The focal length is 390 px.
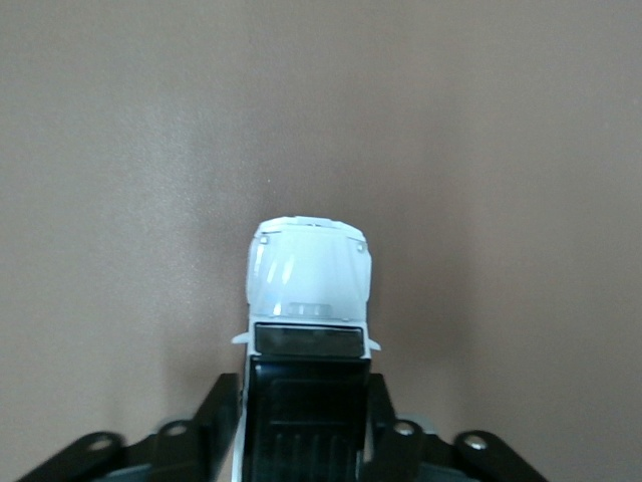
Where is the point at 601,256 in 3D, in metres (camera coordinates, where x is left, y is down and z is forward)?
(-0.142, 0.006, 0.198)

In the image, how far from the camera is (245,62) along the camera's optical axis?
0.177 meters

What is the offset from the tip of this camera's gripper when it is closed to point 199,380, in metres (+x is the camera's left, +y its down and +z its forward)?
(0.045, -0.002, 0.008)

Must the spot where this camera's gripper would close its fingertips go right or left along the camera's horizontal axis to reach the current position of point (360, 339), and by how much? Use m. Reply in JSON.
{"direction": "right", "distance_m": 0.024}

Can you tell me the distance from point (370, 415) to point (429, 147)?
124mm

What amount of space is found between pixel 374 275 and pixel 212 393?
87 mm

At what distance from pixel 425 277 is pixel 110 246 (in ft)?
0.470

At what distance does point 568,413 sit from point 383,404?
0.123m

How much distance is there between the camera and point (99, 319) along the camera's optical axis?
16.7cm

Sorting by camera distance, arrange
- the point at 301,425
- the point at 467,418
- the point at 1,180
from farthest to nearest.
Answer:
the point at 467,418 → the point at 1,180 → the point at 301,425

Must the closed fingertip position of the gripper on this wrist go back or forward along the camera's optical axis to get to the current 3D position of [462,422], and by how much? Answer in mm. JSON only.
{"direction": "forward", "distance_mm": 23}

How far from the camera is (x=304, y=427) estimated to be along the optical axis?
13.0 centimetres

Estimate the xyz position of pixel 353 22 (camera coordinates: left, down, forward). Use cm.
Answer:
(-1.4, -10.6, 18.4)

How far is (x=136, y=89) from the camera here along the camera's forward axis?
0.560 ft

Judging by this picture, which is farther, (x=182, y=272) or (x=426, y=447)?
(x=182, y=272)

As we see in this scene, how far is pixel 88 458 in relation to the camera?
101 mm

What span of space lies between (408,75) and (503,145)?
58 mm

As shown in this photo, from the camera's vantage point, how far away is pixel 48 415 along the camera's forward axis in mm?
164

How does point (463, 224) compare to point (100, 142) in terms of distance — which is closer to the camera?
point (100, 142)

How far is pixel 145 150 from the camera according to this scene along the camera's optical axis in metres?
0.171

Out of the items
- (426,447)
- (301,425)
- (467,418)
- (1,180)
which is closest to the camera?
(426,447)

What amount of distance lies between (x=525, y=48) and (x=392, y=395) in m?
0.184

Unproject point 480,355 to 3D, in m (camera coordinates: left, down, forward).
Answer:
(-0.077, 0.054, 0.189)

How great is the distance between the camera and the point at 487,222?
0.625ft

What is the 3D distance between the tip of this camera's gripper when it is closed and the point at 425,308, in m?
0.070

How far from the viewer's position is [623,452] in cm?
19.7
